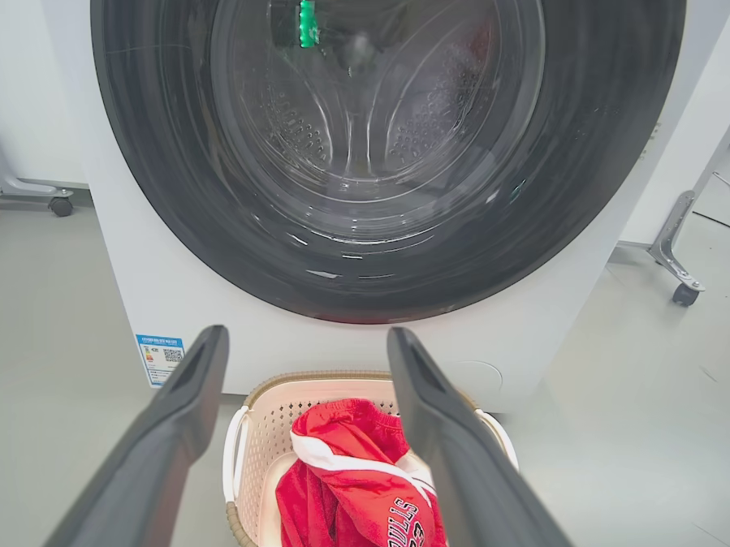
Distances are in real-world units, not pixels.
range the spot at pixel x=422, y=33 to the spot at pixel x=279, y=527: 0.53 meters
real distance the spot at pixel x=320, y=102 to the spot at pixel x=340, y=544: 0.45 meters
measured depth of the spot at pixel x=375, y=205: 0.45 meters
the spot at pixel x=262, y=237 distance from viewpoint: 0.41 meters
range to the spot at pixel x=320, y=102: 0.40 meters
